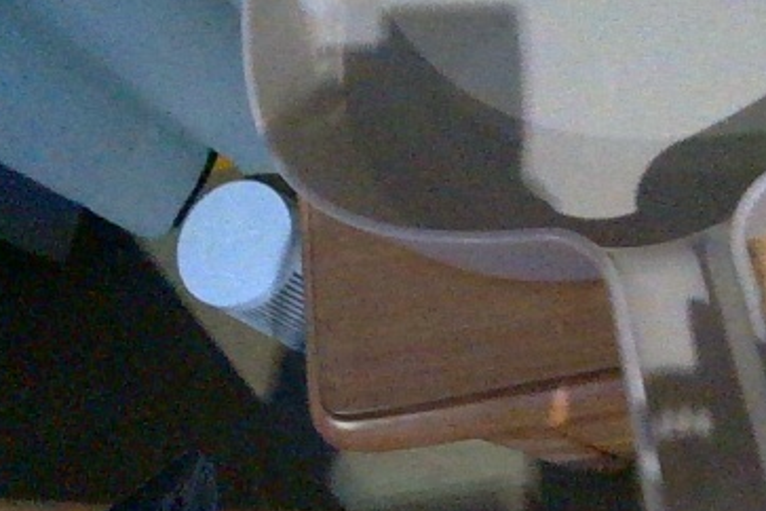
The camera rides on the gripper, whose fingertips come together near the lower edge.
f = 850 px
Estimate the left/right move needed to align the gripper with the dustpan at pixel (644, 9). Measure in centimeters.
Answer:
right by 5
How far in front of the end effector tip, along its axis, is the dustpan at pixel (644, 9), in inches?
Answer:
8
